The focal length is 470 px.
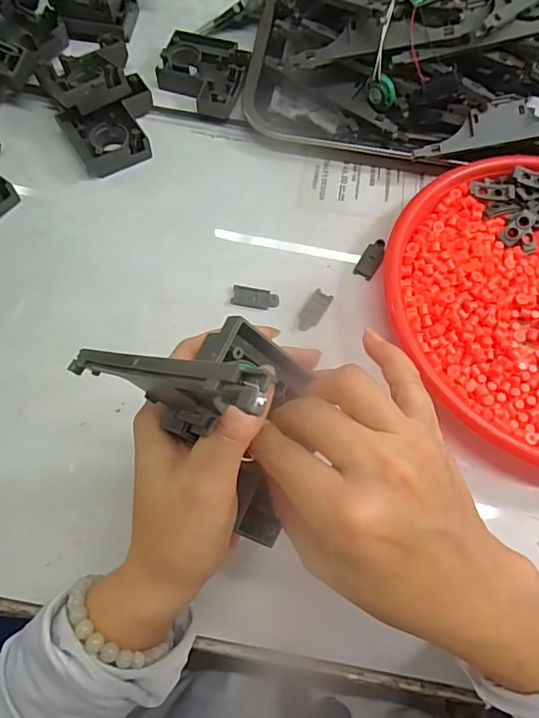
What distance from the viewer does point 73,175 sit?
39.8cm

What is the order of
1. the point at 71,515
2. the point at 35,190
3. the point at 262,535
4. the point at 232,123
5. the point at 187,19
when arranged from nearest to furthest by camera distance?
the point at 262,535 → the point at 71,515 → the point at 35,190 → the point at 232,123 → the point at 187,19

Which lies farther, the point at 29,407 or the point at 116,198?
the point at 116,198

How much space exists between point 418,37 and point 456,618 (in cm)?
39.2

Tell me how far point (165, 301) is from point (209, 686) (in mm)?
285

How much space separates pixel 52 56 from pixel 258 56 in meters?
0.186

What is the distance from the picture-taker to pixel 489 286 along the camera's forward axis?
34.8 centimetres

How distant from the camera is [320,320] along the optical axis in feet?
1.168

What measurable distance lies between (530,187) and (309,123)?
197 mm

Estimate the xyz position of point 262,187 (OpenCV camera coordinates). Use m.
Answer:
(-0.006, -0.148, 0.406)

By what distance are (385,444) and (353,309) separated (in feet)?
0.642

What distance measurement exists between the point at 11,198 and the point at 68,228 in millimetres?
52

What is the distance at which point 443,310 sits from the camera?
13.43 inches

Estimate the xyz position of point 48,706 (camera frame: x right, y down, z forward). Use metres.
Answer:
(-0.099, 0.155, 0.210)

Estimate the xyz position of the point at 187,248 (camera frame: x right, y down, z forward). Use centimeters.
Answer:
(-6.6, -8.9, 38.0)

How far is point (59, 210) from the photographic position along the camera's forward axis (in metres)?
0.381

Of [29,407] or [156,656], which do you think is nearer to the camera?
[156,656]

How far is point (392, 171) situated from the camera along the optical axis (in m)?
0.418

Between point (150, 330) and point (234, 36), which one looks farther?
point (234, 36)

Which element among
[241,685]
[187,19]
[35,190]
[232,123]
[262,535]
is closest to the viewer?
[262,535]

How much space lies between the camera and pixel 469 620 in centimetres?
18.4

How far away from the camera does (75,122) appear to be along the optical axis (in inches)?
15.93

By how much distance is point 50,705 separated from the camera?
0.209 m
